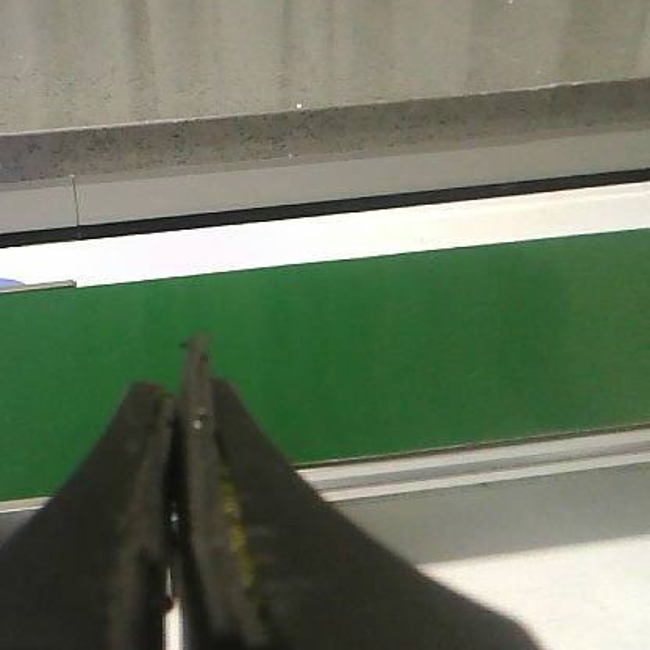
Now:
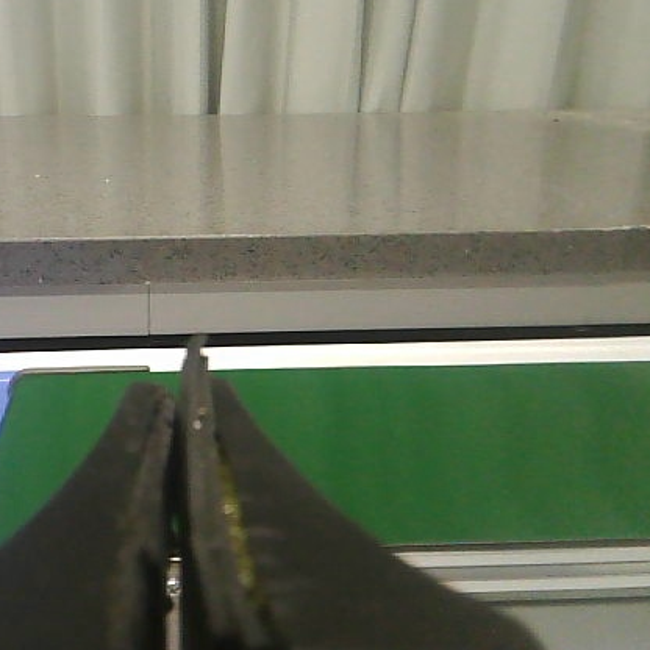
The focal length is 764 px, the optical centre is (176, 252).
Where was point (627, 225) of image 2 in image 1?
[553, 83]
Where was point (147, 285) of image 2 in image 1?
[71, 177]
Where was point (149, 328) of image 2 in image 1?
[75, 220]
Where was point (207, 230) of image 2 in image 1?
[129, 116]
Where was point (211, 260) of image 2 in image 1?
[135, 148]
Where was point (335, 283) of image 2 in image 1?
[263, 162]
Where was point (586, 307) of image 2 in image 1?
[510, 166]
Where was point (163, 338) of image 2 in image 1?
[91, 229]
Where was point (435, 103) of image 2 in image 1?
out of view
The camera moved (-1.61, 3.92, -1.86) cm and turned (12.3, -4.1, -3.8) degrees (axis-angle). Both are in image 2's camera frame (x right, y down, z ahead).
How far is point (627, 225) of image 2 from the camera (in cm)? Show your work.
Same point in image 1: (553, 83)
Lens distortion: small
Without the rotation = (553, 83) rotated by (-12.3, 4.1, 3.8) degrees = (620, 274)
Disparity in y = 274 - 225 = 49 px
Pixels from centre = 274 - 252 = 22 px
Depth = (focal length * move down - pixels from centre * move ahead) / disparity = (764 * 3.92 - 22 * (-1.86)) / 49 = (2994.88 - (-40.92)) / 49 = 3035.8 / 49 = 62.0 cm
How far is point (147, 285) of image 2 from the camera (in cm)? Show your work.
Same point in image 1: (71, 177)
Lens distortion: small
Without the rotation = (71, 177) rotated by (-12.3, 4.1, 3.8) degrees = (126, 337)
Disparity in y = 337 - 285 = 52 px
Pixels from centre = 337 - 252 = 85 px
Depth = (focal length * move down - pixels from centre * move ahead) / disparity = (764 * 3.92 - 85 * (-1.86)) / 52 = (2994.88 - (-158.1)) / 52 = 3152.98 / 52 = 60.6 cm
